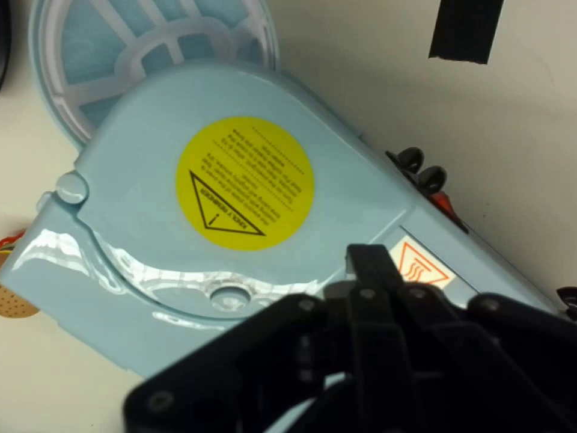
### The hot-surface sticker vs the point at x=360, y=284, which is nearer the lens? It may not be in the frame, in which case answer 'n/a'.
The point at x=360, y=284.

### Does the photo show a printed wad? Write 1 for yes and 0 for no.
0

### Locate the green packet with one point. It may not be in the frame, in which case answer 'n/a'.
n/a

